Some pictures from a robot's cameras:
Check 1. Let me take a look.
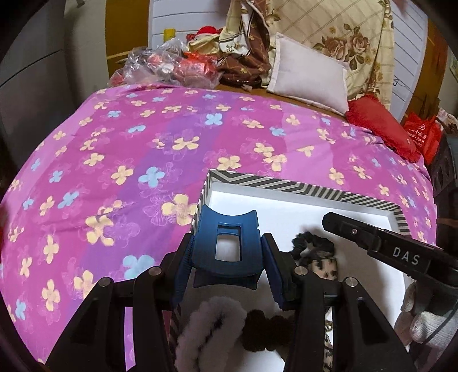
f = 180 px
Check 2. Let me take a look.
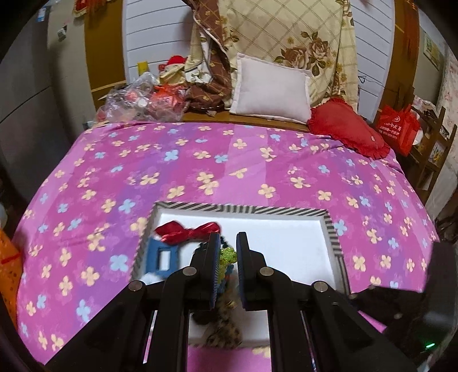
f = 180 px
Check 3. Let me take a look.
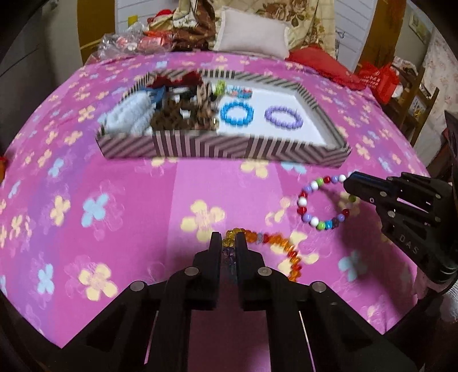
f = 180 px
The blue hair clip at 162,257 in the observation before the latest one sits 258 millimeters from the camera.
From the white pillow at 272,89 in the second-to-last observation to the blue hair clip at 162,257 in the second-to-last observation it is 822 millimeters.
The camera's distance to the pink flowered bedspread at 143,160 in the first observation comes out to 251 millimeters.
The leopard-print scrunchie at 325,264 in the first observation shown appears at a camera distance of 132 millimeters.
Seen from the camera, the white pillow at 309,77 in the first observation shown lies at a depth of 588 millimeters.
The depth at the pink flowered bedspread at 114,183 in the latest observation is 168 millimeters.
